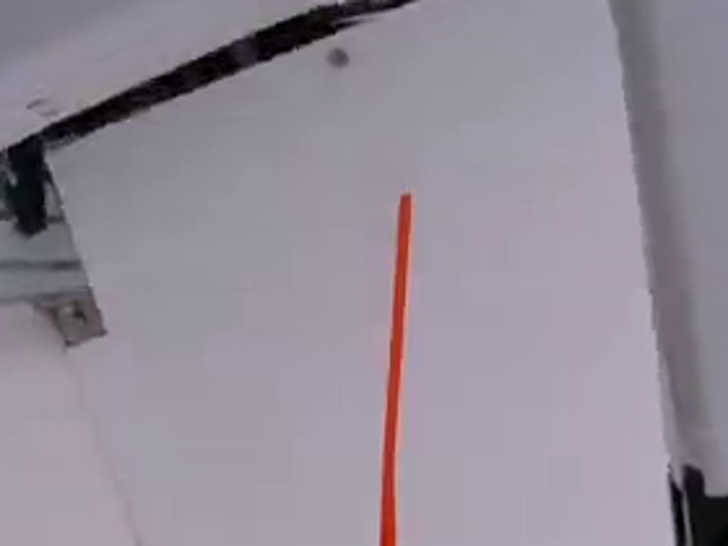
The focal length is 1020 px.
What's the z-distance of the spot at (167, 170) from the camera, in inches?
about 33.4 in
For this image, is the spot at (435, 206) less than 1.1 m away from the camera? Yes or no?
yes
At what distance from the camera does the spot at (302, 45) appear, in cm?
about 83.2 cm
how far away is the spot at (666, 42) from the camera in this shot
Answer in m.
about 0.272 m
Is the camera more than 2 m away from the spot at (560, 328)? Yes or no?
no
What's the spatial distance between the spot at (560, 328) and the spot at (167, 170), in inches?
about 13.4 in
